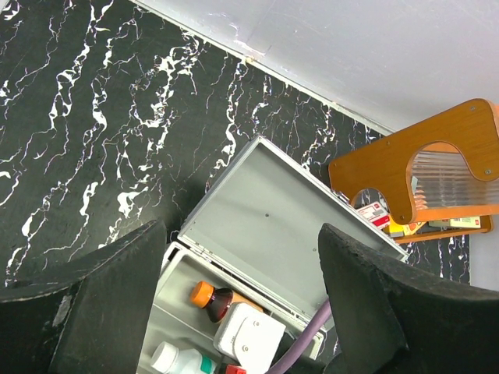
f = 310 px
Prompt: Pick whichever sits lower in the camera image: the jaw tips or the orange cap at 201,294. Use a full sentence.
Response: The orange cap at 201,294 is lower in the camera image.

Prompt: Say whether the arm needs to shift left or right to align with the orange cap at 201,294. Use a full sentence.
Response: To line up with the orange cap at 201,294, the gripper must shift left.

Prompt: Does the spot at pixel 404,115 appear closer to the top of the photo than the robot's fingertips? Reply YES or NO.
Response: YES.

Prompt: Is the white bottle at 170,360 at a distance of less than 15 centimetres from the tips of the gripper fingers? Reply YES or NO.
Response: NO.

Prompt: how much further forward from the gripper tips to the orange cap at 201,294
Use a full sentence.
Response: The gripper's remaining advance to be level with the orange cap at 201,294 is 5.7 centimetres.

